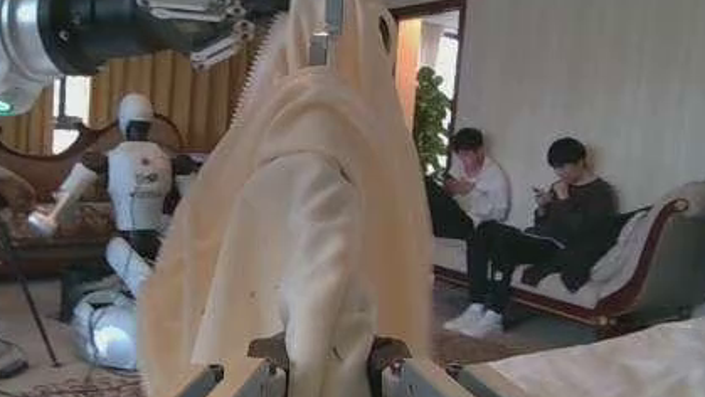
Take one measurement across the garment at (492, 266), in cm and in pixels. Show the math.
True span ≈ 44.9 cm
Edge pixels: (469, 292), (524, 233)
Apparent span = sqrt((524 - 469)^2 + (292 - 233)^2) = 81 px
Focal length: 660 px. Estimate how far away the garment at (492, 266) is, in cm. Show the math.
Depth = focal length * true span / apparent span = 660 * 44.9 / 81 = 365.9 cm
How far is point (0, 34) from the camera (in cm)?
43.3
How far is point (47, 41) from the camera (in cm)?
42.8
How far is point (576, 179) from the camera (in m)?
3.859
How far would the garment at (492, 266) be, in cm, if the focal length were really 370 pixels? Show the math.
Depth = focal length * true span / apparent span = 370 * 44.9 / 81 = 205.1 cm
